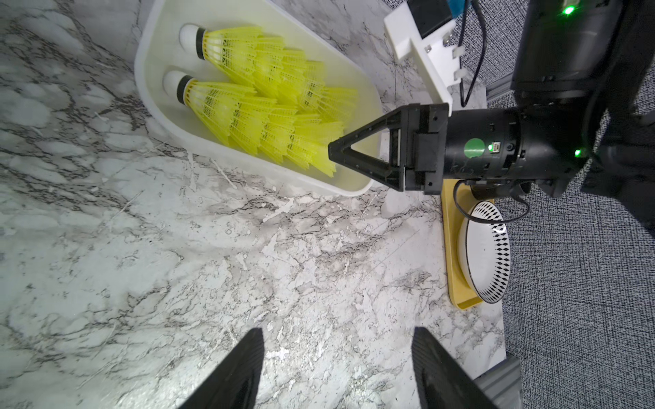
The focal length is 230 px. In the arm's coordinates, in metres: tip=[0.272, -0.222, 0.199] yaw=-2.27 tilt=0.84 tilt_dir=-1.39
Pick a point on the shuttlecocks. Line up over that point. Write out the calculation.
Shuttlecocks: pixel (248, 116)
Going straight down, the gripper lands at: (233, 279)
Error right in the image ≈ -0.004 m
Error up in the image ≈ 0.154 m
Image right, in the arm's axes = (cos(yaw), sin(yaw)) = (cos(-2.27), sin(-2.27)) = (-0.644, -0.765)
Image up, in the arm's axes = (-sin(yaw), cos(yaw)) = (0.765, -0.644)
Move = error right × image right + error up × image up = -0.004 × (-0.644, -0.765) + 0.154 × (0.765, -0.644) = (0.120, -0.096) m
Target = tip + move = (0.272, -0.222) + (0.120, -0.096) = (0.392, -0.318) m
Distance to move = √(0.120² + (-0.096)²) = 0.154 m
Lined up already (within 0.02 m)? 0.154 ≥ 0.02, so no
